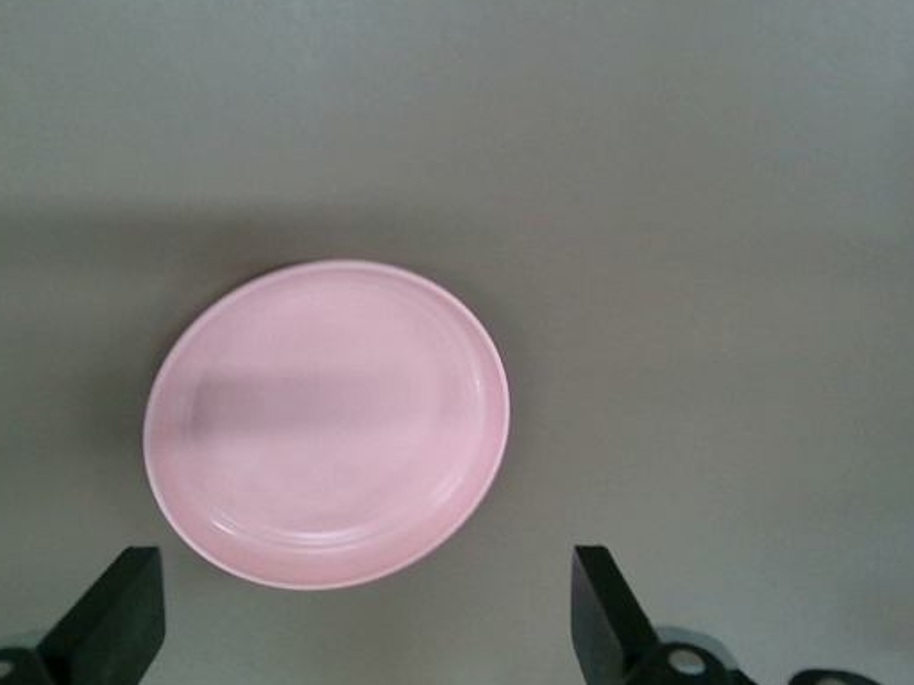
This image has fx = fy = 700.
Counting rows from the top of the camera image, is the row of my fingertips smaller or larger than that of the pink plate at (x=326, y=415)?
Larger

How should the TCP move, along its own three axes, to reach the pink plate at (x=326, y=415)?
4.0 cm left; 2.4 cm down; 22.9 cm forward

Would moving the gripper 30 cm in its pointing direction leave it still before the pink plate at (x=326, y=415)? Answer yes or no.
No

